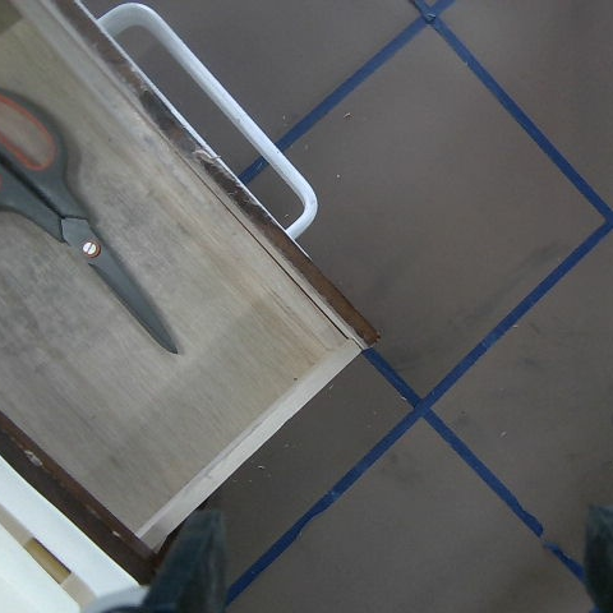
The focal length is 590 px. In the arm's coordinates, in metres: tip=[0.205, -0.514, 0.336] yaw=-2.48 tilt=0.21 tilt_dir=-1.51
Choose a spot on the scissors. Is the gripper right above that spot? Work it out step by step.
Scissors: at (14, 175)
Where the gripper would land: (328, 404)
Offset right in the image ≈ -0.192 m
Offset up in the image ≈ 0.154 m
Image right, in the arm's axes = (cos(yaw), sin(yaw)) = (cos(-2.48), sin(-2.48)) = (-0.789, -0.614)
Image up, in the arm's axes = (-sin(yaw), cos(yaw)) = (0.614, -0.789)
Move = offset right · image right + offset up · image up = -0.192 · (-0.789, -0.614) + 0.154 · (0.614, -0.789) = (0.246, -0.004) m
Goal = tip + move = (0.205, -0.514) + (0.246, -0.004) = (0.451, -0.518) m
Length of the move = √(0.246² + (-0.004)²) = 0.246 m
Lined up (within 0.02 m)? 0.246 ≥ 0.02, so no
